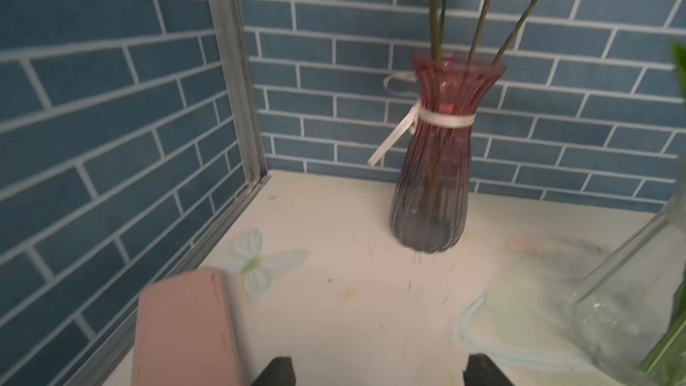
**the purple vase at pixel (438, 168) less than 20 cm from the end effector fingertips**
no

